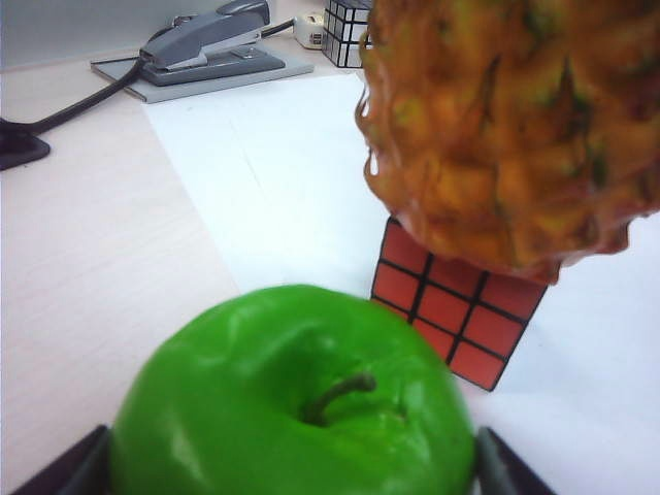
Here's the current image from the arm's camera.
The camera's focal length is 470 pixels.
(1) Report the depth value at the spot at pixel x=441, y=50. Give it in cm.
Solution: About 11.0 cm.
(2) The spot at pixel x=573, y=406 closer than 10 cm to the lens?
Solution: No.
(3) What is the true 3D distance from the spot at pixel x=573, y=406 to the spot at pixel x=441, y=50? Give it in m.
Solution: About 0.146 m.
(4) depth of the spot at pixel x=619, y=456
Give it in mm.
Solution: About 167 mm.
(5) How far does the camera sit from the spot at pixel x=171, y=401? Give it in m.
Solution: About 0.079 m.
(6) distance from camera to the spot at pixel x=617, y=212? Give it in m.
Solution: About 0.117 m.
